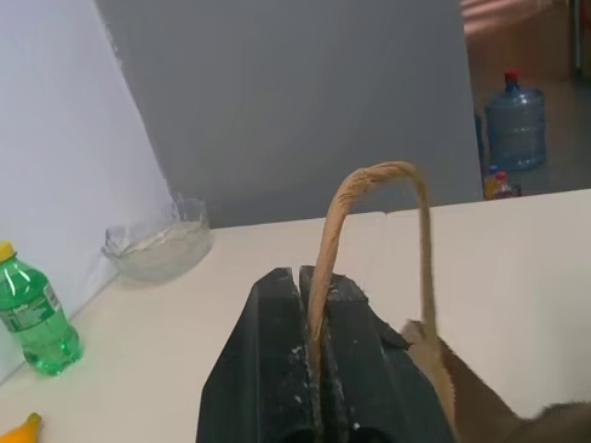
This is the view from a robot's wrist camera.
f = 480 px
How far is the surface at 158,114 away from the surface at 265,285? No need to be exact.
I get 77cm.
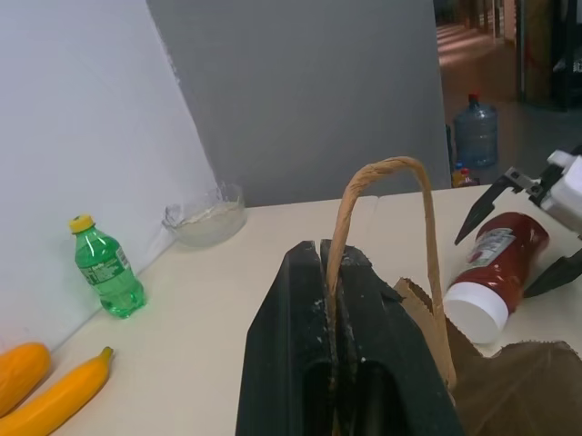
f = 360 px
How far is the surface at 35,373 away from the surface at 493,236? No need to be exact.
I get 53cm.
